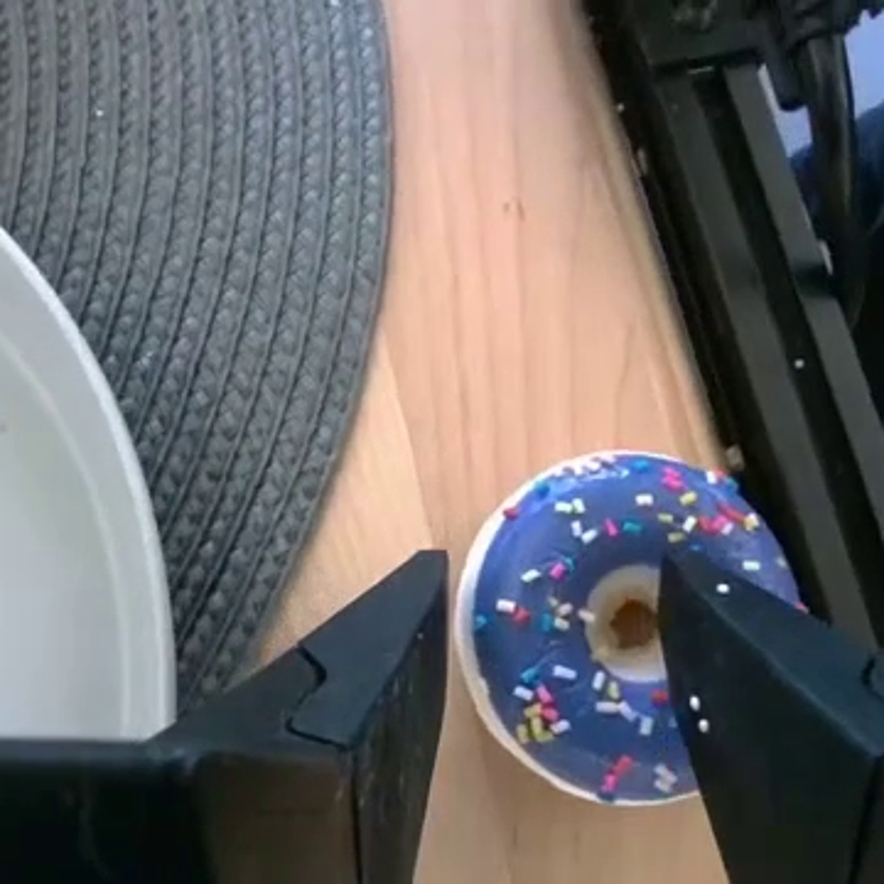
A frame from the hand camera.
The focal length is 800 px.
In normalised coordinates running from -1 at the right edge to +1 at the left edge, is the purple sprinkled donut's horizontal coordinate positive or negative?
negative
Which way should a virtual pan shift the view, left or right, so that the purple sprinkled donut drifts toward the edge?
left
